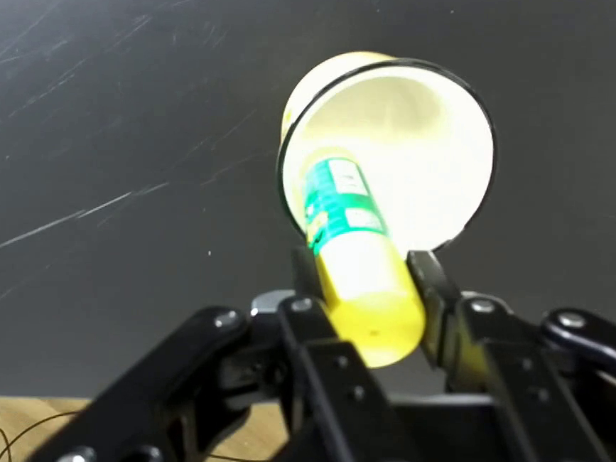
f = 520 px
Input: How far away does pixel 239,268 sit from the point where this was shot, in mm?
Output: 344
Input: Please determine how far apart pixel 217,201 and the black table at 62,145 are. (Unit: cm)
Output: 9.7
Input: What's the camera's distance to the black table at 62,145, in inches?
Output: 11.8
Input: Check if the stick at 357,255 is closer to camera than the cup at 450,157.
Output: Yes.
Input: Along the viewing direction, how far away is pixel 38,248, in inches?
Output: 12.8
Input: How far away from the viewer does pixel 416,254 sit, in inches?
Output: 6.7
